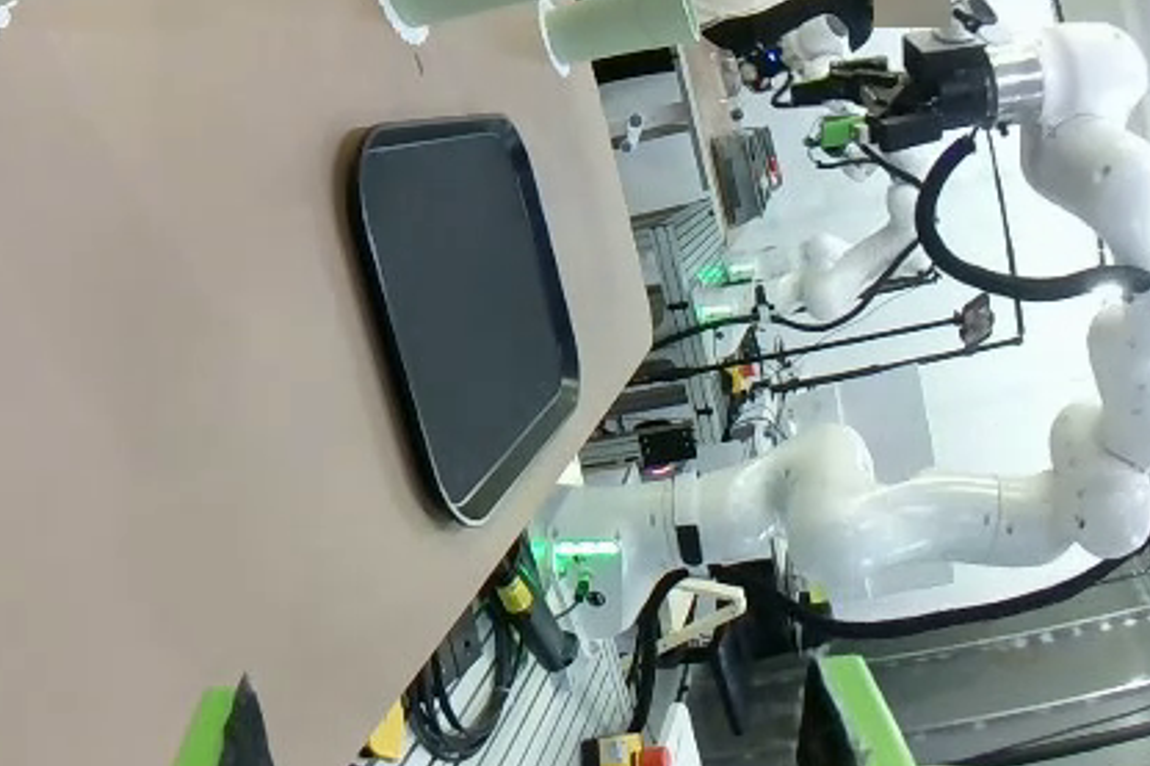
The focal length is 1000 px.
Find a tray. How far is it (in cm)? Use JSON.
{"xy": [449, 211], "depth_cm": 70.5}
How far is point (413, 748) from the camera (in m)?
0.805
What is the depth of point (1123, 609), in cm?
432.8
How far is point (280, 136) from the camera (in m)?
0.512
